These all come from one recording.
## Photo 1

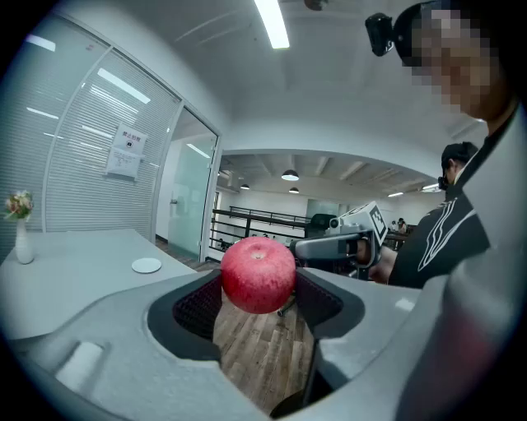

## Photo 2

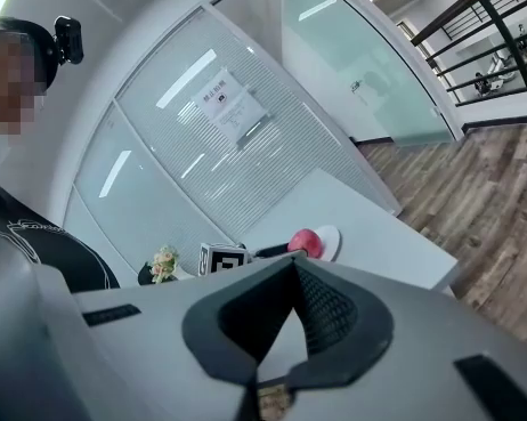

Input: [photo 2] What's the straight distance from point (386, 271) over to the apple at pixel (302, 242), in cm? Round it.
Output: Going straight from point (386, 271) to the apple at pixel (302, 242) covers 18 centimetres.
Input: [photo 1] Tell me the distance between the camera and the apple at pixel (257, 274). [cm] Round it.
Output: The apple at pixel (257, 274) has a depth from the camera of 8 centimetres.
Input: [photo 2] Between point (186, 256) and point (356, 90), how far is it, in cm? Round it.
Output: The distance separating point (356, 90) and point (186, 256) is roughly 255 centimetres.
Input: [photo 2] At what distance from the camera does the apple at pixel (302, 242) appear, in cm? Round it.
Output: The range from the camera to the apple at pixel (302, 242) is 36 centimetres.
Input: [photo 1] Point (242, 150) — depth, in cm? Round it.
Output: Point (242, 150) is at a depth of 215 centimetres.
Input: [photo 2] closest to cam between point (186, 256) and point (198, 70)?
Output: Measured from the camera, the closer of point (186, 256) and point (198, 70) is point (198, 70).
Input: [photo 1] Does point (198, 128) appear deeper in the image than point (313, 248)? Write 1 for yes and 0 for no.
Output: 1
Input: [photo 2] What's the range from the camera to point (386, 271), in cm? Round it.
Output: The scene depth at point (386, 271) is 20 centimetres.
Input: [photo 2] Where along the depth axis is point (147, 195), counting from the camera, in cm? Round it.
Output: The z-distance from the camera to point (147, 195) is 136 centimetres.
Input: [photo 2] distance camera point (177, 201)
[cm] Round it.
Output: The range from the camera to point (177, 201) is 133 centimetres.
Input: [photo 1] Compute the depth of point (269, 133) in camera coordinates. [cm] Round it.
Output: Judging by eye, point (269, 133) is 201 centimetres from the camera.
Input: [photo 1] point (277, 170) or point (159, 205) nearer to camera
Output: Of point (159, 205) and point (277, 170), the one nearer the lens is point (159, 205).
